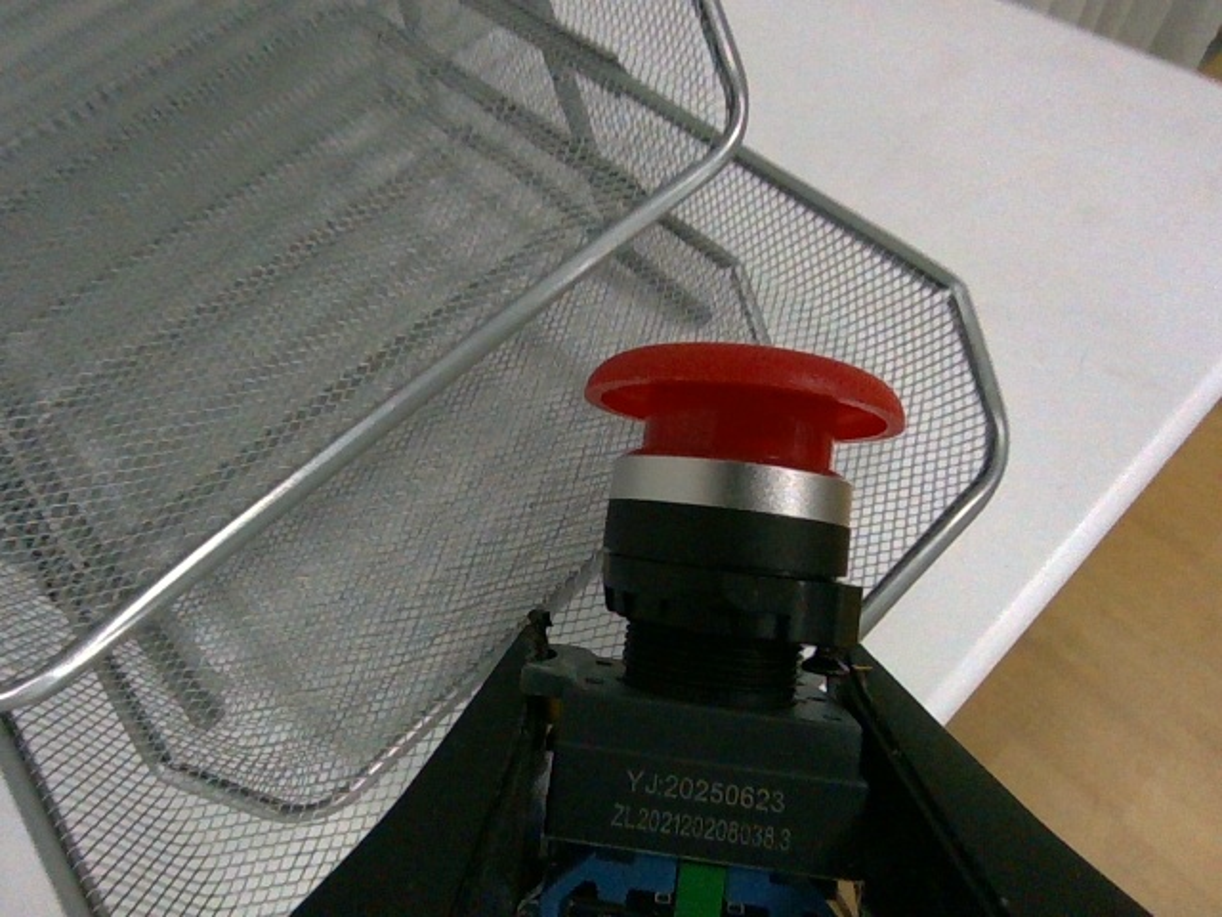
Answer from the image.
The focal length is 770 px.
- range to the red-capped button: 8.2 centimetres.
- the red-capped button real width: 1.2 centimetres.
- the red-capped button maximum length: 3.5 centimetres.
